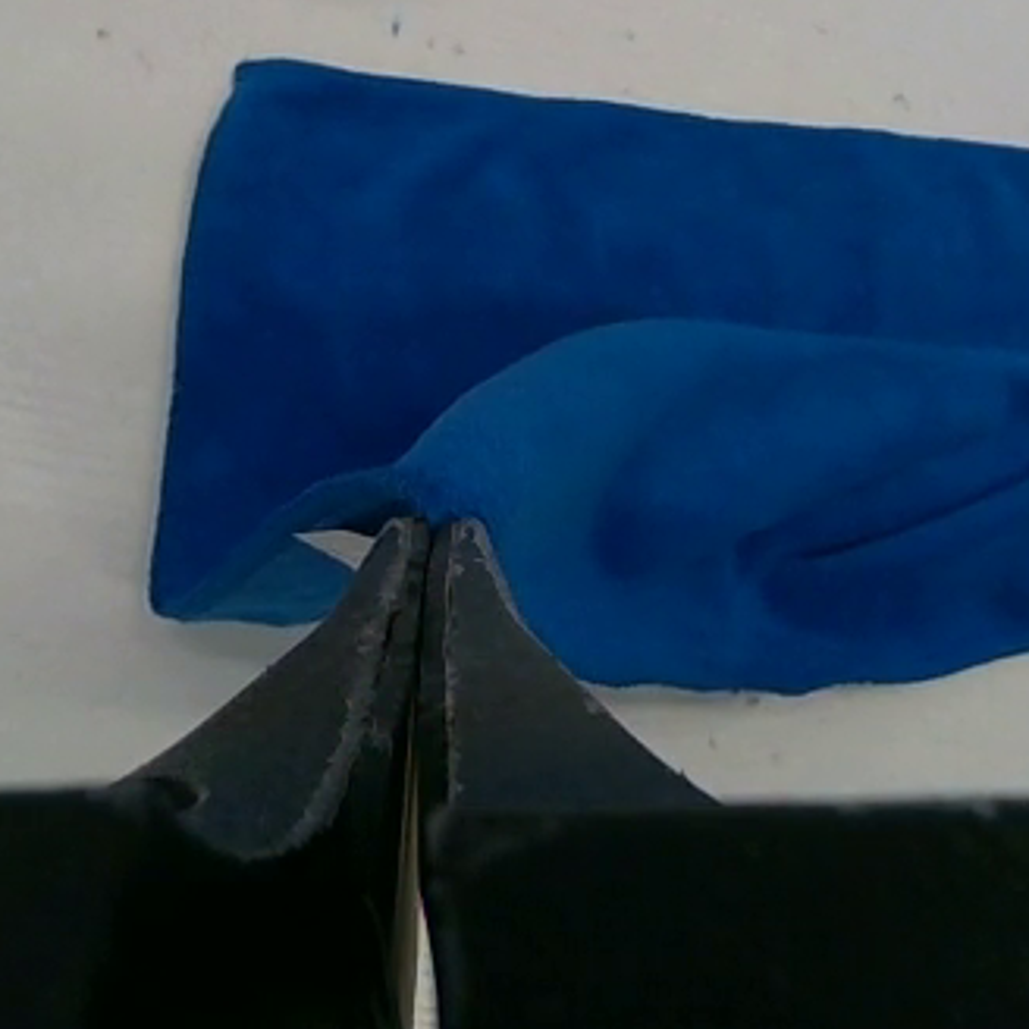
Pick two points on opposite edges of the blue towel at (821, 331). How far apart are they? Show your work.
Physical size ~ 15.9 cm
Endpoints: (815, 128), (832, 683)
Apparent size = sqrt((832 - 815)**2 + (683 - 128)**2) = 555 px
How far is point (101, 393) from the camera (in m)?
0.292
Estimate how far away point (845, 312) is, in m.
0.351
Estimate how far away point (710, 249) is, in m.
0.344
